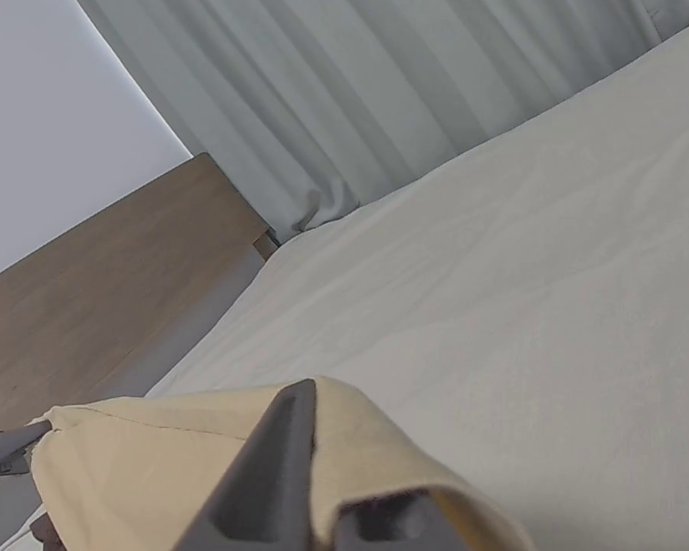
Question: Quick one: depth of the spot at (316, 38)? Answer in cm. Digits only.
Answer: 98.4

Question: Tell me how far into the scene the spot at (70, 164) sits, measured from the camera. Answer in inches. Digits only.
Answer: 42.9

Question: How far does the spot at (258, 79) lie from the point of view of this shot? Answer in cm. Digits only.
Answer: 116.7

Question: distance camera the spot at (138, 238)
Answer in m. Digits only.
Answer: 1.135

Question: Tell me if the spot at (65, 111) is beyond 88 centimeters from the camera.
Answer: Yes

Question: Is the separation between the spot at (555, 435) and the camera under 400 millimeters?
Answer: Yes

